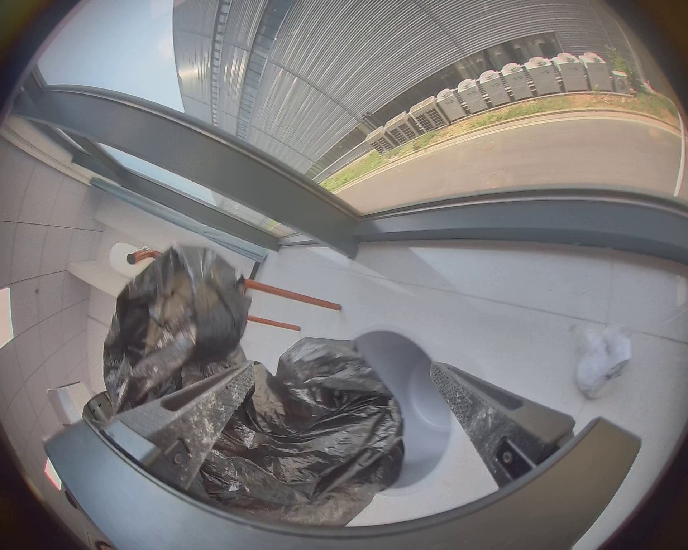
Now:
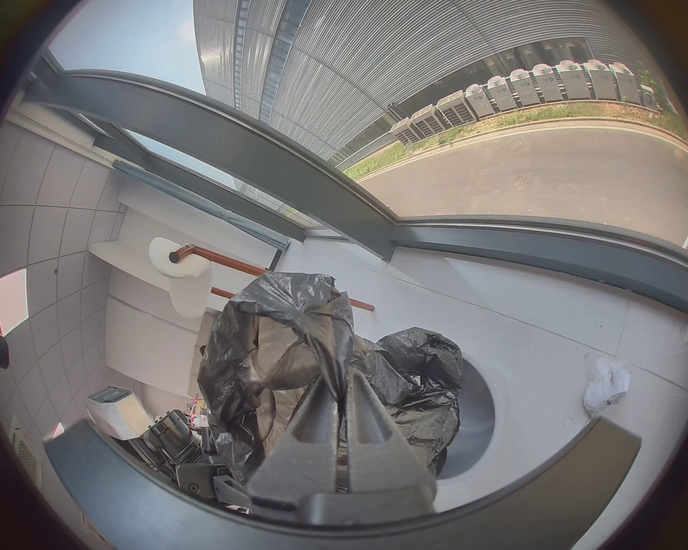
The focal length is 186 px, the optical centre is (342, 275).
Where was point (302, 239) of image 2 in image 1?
[277, 248]
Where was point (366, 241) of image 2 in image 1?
[327, 238]
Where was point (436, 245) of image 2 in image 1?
[397, 234]
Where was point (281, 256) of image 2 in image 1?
[259, 267]
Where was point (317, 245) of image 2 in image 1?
[290, 253]
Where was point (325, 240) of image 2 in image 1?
[298, 246]
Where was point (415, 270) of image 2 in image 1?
[379, 263]
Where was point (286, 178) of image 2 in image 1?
[242, 179]
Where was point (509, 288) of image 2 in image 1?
[475, 268]
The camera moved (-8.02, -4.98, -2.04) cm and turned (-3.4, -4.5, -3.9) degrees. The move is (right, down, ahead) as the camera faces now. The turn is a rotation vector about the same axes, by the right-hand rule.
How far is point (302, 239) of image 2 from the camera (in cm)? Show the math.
Match in image 1: (277, 248)
Lens distortion: small
Without the rotation = (277, 248) rotated by (3.4, 4.5, 3.9) degrees = (295, 234)
Shift in x = 295 − 302 = -7 px, too small to triangulate
Depth by eye ≈ 208.7 cm
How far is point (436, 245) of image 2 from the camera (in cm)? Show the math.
Match in image 1: (397, 234)
Lens distortion: too large to triangulate
Depth by eye ≈ 56.7 cm
